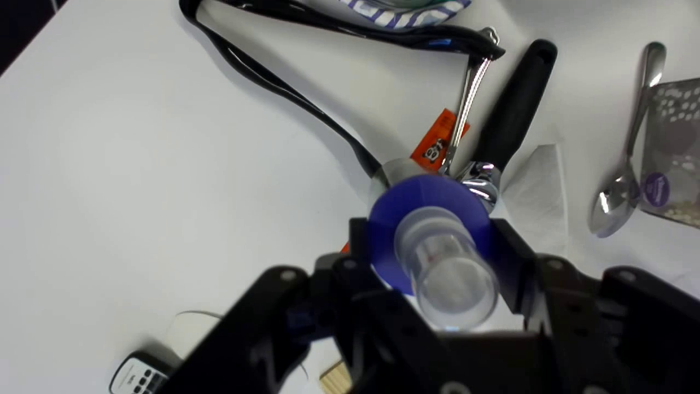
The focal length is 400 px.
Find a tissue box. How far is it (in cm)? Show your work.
Pixel: (669, 184)
Endpoints: (669, 82), (669, 219)
Size in pixels = 219 - 82 = 137 px
True size ~ 11.6 cm
Distance = focal length * true size / size in pixels = 400 * 11.6 / 137 = 33.9 cm
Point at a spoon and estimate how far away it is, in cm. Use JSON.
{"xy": [618, 196], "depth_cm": 37.4}
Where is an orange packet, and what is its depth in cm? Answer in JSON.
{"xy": [429, 152], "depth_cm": 37.0}
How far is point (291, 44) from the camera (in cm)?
35.5
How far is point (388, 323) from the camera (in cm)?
9.0
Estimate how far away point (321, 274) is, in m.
0.126
